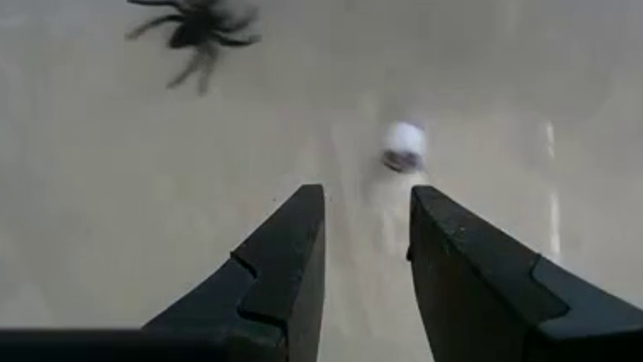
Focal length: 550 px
**How far do the fingertips need to slide left or right to match up with the black spider (centimetres)?**
left by 4.1 centimetres

**How far in the gripper's pointing direction does the black spider lie beyond the fingertips (centimetres)?**
about 4.6 centimetres

**In the gripper's own coordinates, how far up or down is the black spider from its approach axis (centimetres)?**
up by 2.9 centimetres

